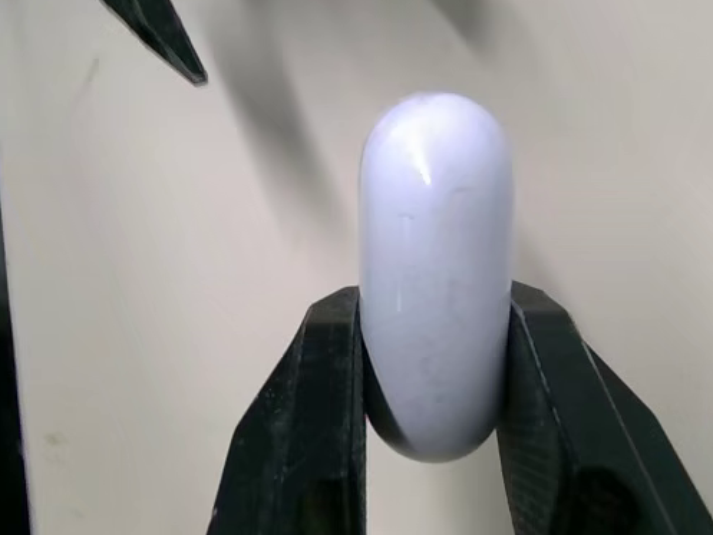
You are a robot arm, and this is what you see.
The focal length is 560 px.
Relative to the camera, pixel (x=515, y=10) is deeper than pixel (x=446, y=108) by 11.6 cm.
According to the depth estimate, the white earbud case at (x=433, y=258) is 6.8 cm from the camera.
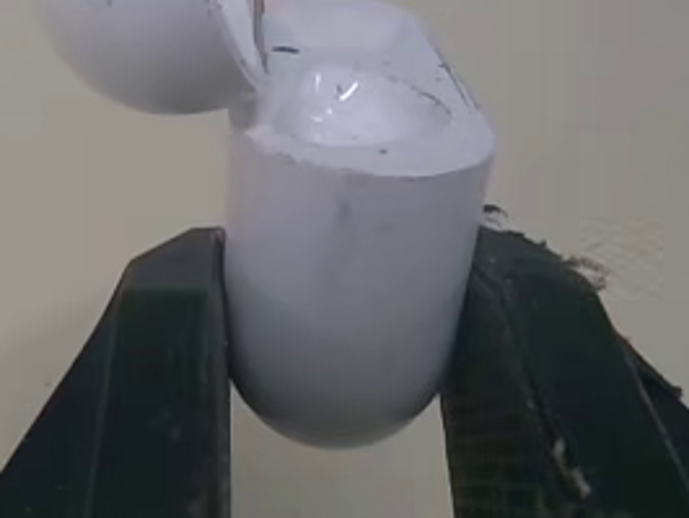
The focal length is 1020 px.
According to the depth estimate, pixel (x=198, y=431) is 6.6 cm from the camera.
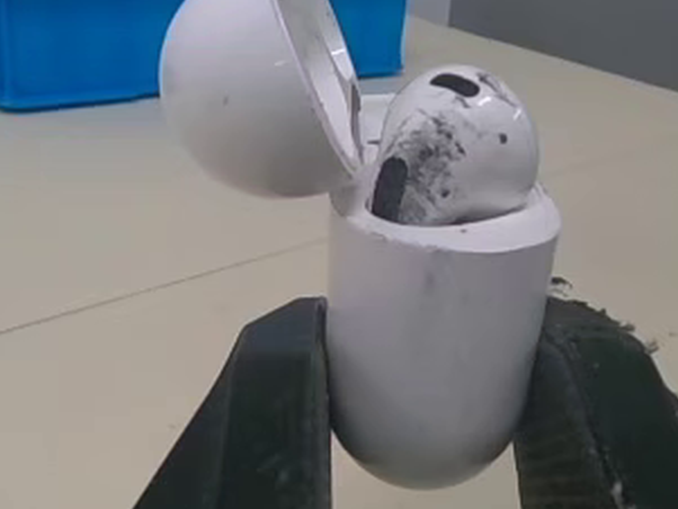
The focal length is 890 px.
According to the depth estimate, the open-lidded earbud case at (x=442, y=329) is 7.4 cm from the camera.
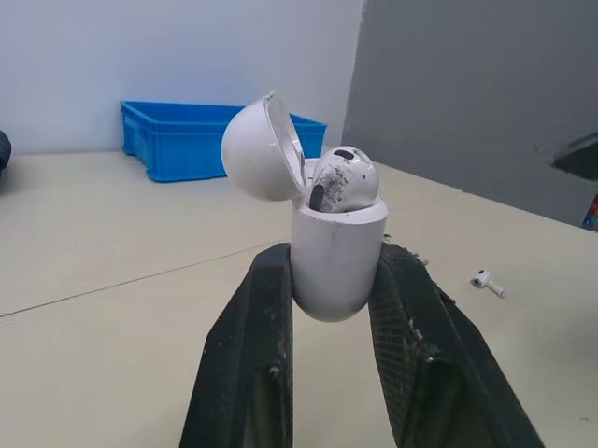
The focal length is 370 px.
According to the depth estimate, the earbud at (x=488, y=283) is 32.9 cm from the camera.
